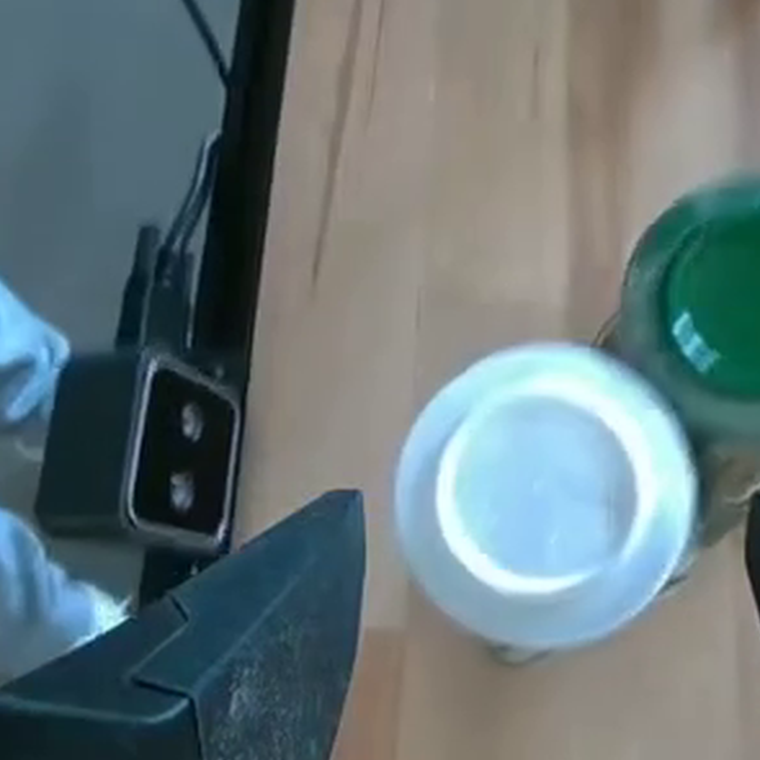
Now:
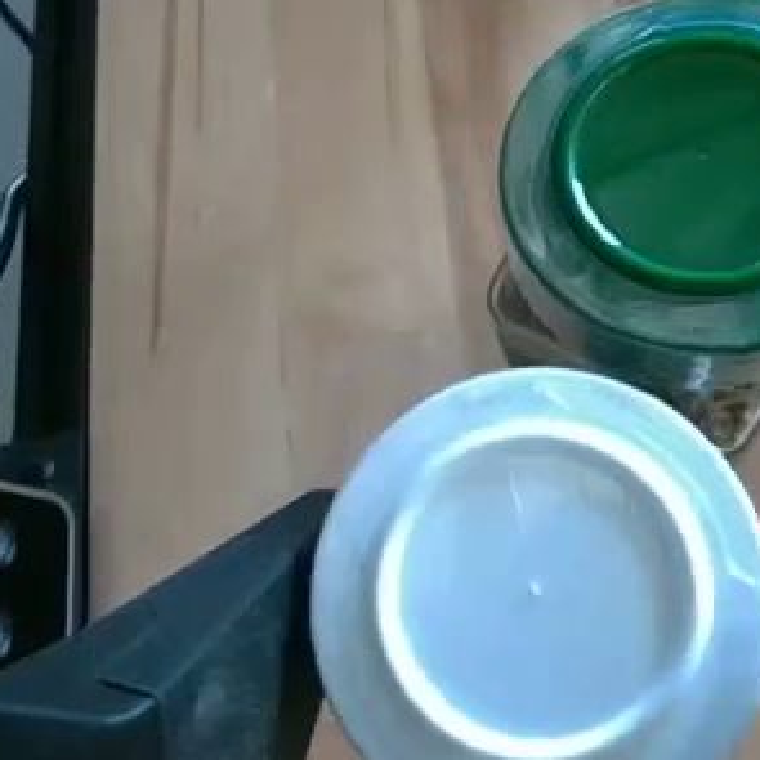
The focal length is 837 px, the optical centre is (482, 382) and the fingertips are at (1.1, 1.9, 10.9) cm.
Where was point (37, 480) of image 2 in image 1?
[215, 380]
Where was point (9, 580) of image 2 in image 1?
[194, 452]
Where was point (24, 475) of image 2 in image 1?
[209, 374]
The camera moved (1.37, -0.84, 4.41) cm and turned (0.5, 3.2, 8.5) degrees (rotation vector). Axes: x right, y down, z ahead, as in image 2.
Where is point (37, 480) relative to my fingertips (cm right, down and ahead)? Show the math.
Same point in image 1: (215, 380)
Lens distortion: small
Corrected for the turn = (215, 380) rotated by (-0.5, -3.2, -8.5) degrees = (166, 431)
Parallax in x = 166 - 37 = 129 px
Pixels from centre = 166 - 482 = -316 px
Depth = (focal length * move right - pixels from centre * move ahead) / parallax = (837 * 1.37 - (-316) * 4.41) / 129 = (1146.69 - (-1393.56)) / 129 = 2540.25 / 129 = 19.7 cm
Right of the camera = (x - centre x) * depth / focal length = (37 - 482) * 19.7 / 837 = -10.5 cm
Down from the camera = (y - centre y) * depth / focal length = (480 - 382) * 19.7 / 837 = 2.3 cm
From the fingertips = (right, down, depth) - fingertips = (-10.5, 2.3, 19.7) - (1.1, 1.9, 10.9) = (-11.6, 0.4, 8.8) cm
Would closing now pinch that exact spot? no
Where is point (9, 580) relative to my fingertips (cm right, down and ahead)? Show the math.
Same point in image 1: (194, 452)
Lens distortion: small
Corrected for the turn = (194, 452) rotated by (-0.5, -3.2, -8.5) degrees = (155, 507)
Parallax in x = 155 - 9 = 146 px
Pixels from centre = 155 - 482 = -327 px
Depth = (focal length * move right - pixels from centre * move ahead) / parallax = (837 * 1.37 - (-327) * 4.41) / 146 = (1146.69 - (-1442.07)) / 146 = 2588.76 / 146 = 17.7 cm
Right of the camera = (x - centre x) * depth / focal length = (9 - 482) * 17.7 / 837 = -10.0 cm
Down from the camera = (y - centre y) * depth / focal length = (580 - 382) * 17.7 / 837 = 4.2 cm
From the fingertips = (right, down, depth) - fingertips = (-10.0, 4.2, 17.7) - (1.1, 1.9, 10.9) = (-11.1, 2.3, 6.8) cm
Would closing now pinch that exact spot? no
